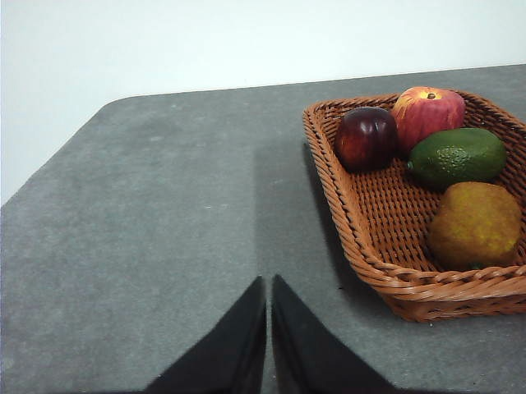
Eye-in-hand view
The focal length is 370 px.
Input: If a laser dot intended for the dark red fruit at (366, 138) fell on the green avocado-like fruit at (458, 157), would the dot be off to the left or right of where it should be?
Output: right
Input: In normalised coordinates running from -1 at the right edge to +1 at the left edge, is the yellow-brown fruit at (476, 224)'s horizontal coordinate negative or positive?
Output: negative
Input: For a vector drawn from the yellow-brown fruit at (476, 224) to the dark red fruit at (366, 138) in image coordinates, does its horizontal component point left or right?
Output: left
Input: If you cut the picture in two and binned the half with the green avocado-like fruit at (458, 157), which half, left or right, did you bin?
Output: right
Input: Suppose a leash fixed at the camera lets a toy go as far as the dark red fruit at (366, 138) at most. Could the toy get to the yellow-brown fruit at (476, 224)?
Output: yes
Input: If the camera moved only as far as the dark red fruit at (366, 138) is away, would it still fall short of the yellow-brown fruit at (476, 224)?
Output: no
